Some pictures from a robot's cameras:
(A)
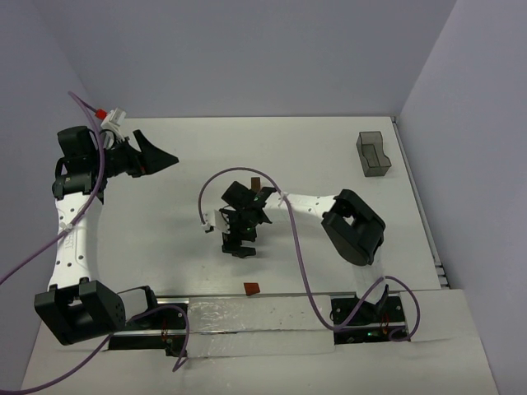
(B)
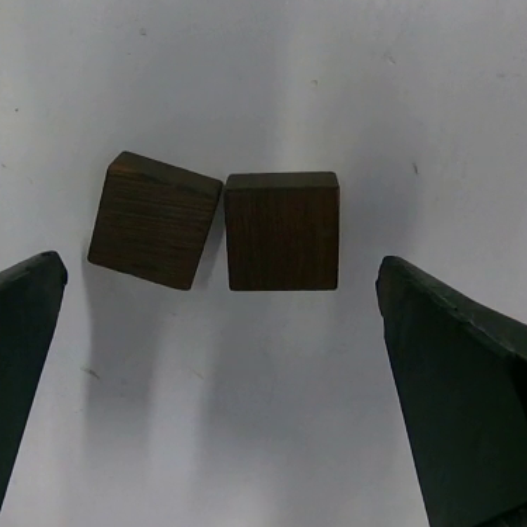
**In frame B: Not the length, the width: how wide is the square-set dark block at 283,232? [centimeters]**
I'd say 2.9 cm.

